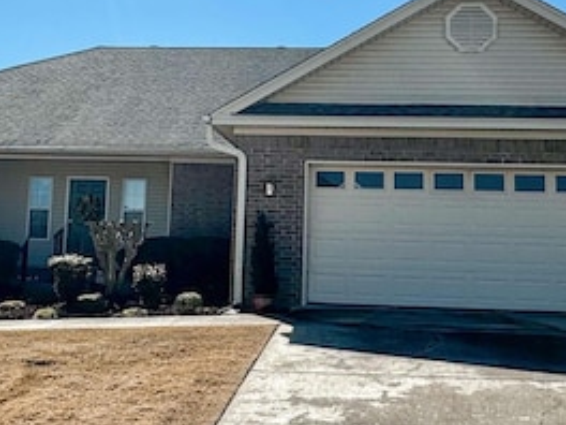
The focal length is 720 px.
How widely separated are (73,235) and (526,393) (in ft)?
41.5

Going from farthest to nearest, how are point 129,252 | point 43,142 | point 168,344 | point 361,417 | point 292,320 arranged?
point 43,142 > point 129,252 > point 292,320 > point 168,344 > point 361,417

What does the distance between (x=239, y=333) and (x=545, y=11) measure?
7497 millimetres

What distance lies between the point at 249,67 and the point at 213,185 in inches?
194

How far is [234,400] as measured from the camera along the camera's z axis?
6.55 m

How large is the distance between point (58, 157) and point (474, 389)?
1208 cm

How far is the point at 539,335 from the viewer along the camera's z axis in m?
9.83

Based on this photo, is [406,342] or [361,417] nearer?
[361,417]

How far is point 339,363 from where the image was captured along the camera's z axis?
26.5 feet

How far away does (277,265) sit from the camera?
12.0 m

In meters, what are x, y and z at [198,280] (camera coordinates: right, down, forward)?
(-1.65, 1.26, 14.11)

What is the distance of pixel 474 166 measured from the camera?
11895mm

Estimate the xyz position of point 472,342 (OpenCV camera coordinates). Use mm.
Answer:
(2329, 1564, 9232)

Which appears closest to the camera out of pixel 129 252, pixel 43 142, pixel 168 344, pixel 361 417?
pixel 361 417

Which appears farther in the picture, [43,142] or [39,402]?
[43,142]

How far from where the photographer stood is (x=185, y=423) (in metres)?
5.77

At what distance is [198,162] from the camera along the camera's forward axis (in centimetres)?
1617

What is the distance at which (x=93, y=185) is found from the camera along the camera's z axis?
17.2 m

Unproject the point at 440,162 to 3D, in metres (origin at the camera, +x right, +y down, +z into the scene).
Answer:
(2.56, -0.86, 11.88)

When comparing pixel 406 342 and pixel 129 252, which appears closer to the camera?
pixel 406 342

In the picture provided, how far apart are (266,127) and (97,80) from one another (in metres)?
9.04

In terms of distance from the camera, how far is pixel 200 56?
806 inches

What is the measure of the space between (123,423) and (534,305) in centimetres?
809
